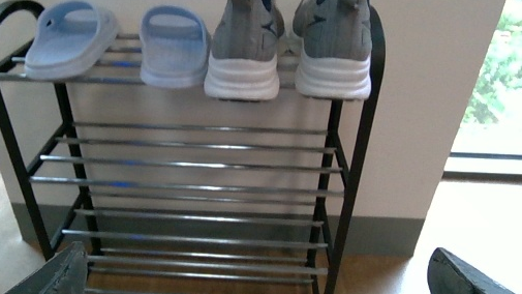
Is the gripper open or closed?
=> Open
How far from the tips of my gripper is the spot at (x=244, y=47) in inches?
=> approx. 15.9 inches
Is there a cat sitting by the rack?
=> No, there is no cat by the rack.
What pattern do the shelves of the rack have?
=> Parallel horizontal bars
